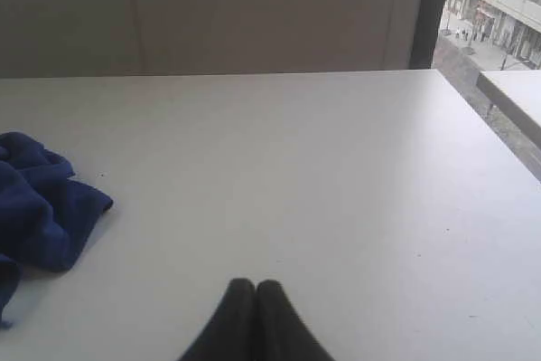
can u tell if the blue towel at 32,216 is left or right of gripper
Left
In gripper-forward terms, how far away is the blue towel at 32,216 from the tips, in inches?
9.2 in
